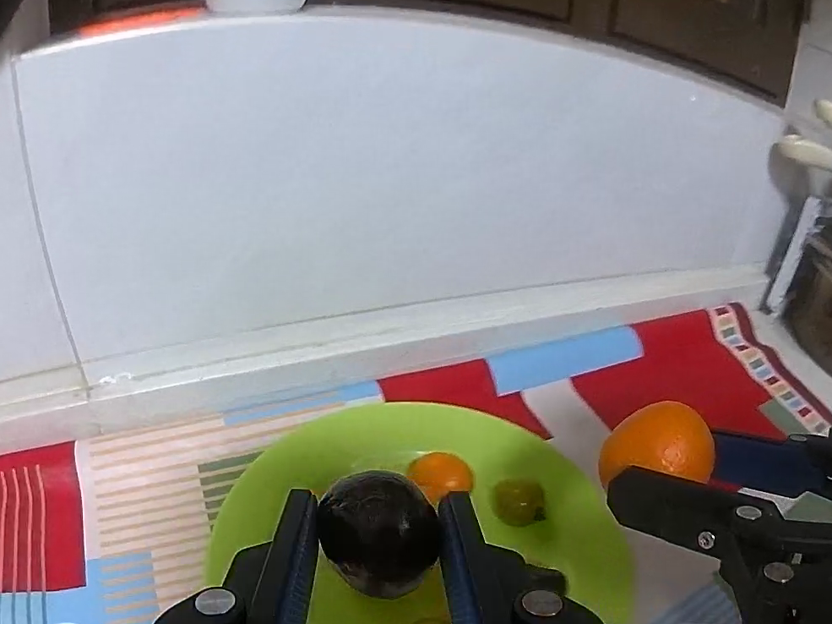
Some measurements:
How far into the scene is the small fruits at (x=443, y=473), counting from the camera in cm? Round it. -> 27
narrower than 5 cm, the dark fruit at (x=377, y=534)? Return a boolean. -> true
